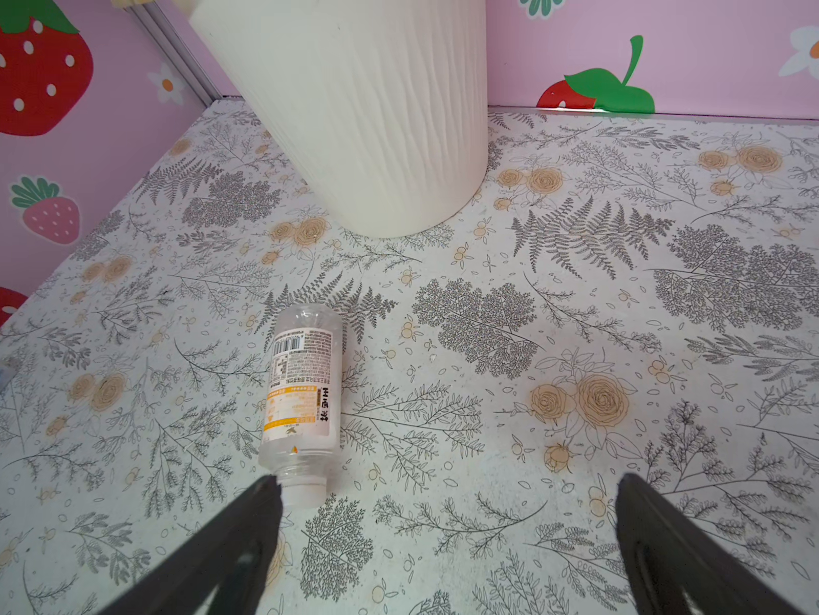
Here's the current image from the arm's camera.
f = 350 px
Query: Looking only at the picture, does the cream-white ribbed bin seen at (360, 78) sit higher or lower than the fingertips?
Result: higher
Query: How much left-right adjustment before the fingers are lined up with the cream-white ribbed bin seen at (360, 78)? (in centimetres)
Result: 5.9 centimetres to the left
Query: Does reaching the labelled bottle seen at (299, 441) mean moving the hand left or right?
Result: left
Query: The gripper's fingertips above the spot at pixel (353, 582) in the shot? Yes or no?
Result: yes
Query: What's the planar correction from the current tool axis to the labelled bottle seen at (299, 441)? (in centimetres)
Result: 10.5 centimetres to the left, then 10.9 centimetres down
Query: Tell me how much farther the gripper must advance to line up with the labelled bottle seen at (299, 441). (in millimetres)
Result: 118 millimetres
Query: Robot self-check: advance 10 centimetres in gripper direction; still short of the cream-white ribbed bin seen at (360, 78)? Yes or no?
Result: yes
